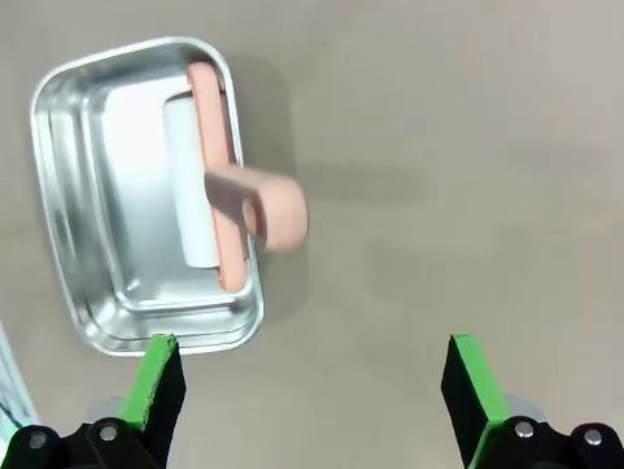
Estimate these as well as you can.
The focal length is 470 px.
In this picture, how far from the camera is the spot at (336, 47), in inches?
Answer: 11.5 in
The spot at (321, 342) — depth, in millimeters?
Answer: 345 mm
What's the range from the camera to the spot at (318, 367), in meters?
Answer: 0.351 m
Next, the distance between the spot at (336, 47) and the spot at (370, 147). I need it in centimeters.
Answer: 7.0 cm
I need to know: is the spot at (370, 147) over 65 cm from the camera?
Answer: No
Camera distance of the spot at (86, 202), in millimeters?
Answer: 305 mm
